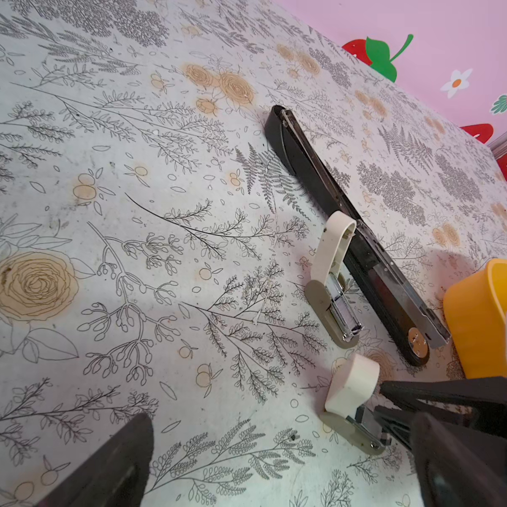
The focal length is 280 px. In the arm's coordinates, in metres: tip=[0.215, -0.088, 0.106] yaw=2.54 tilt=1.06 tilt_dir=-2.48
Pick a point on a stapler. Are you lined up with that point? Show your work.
Stapler: pixel (347, 233)
Spot straight below the gripper: (202, 434)
Gap right in the picture ≈ 0.075 m
Gap up in the picture ≈ 0.122 m
Picture right, in the arm's axes = (cos(yaw), sin(yaw)) = (cos(2.54), sin(2.54)) = (-0.824, 0.566)
Picture up, in the arm's axes = (-sin(yaw), cos(yaw)) = (-0.566, -0.824)
Move = gap right * picture right + gap up * picture up = 0.075 * (-0.824, 0.566) + 0.122 * (-0.566, -0.824) = (-0.131, -0.058) m
New position = tip + move = (0.215, -0.088) + (-0.131, -0.058) = (0.084, -0.146) m
Distance to move = sqrt((-0.131)^2 + (-0.058)^2) = 0.143 m
Lined up (within 0.02 m)? 0.143 >= 0.02, so no
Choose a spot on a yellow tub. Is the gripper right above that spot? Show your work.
Yellow tub: pixel (474, 316)
Spot straight below the gripper: (202, 434)
Gap right in the picture ≈ 0.272 m
Gap up in the picture ≈ 0.104 m
Picture right, in the arm's axes = (cos(yaw), sin(yaw)) = (cos(2.54), sin(2.54)) = (-0.824, 0.566)
Picture up, in the arm's axes = (-sin(yaw), cos(yaw)) = (-0.566, -0.824)
Move = gap right * picture right + gap up * picture up = 0.272 * (-0.824, 0.566) + 0.104 * (-0.566, -0.824) = (-0.283, 0.068) m
New position = tip + move = (0.215, -0.088) + (-0.283, 0.068) = (-0.068, -0.020) m
Distance to move = sqrt((-0.283)^2 + 0.068^2) = 0.291 m
Lined up (within 0.02 m)? 0.291 >= 0.02, so no
